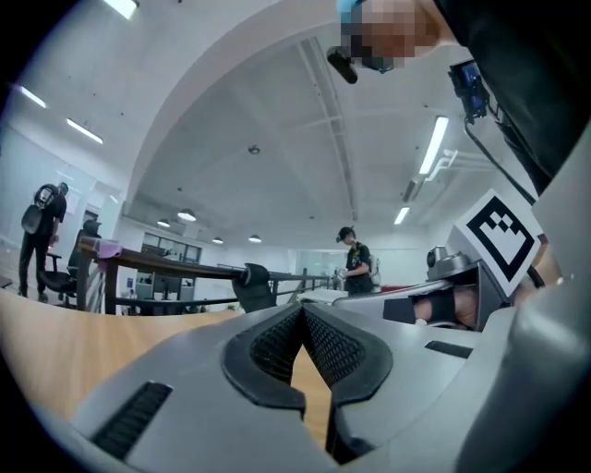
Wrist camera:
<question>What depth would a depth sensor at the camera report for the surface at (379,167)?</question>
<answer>~2.72 metres</answer>
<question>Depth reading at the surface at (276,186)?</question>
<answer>~3.82 metres</answer>
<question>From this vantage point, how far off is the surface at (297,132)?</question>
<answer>~2.24 metres</answer>
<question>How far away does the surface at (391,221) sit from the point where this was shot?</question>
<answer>~5.01 metres</answer>
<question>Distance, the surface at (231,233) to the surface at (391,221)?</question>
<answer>~7.05 metres</answer>
